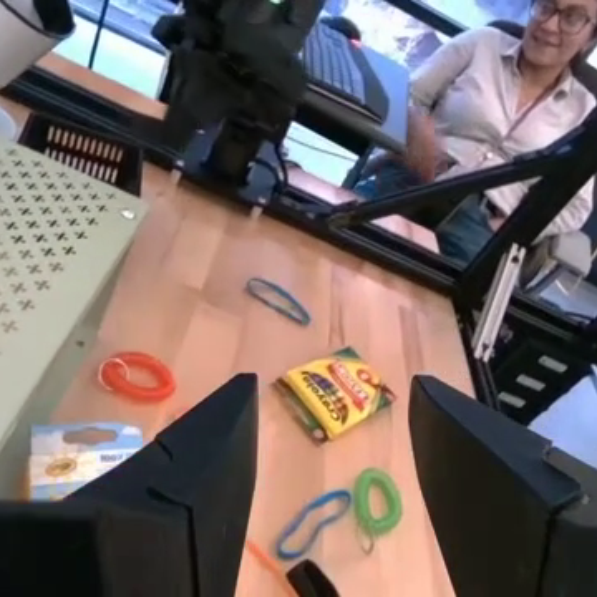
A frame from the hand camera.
<question>What's the remaining forward stroke to the yellow-and-green card box at (335, 395) (inches)? Round it. Use a full sentence.</question>
<answer>The approach depth from the fingertips to the yellow-and-green card box at (335, 395) is about 13 inches.</answer>
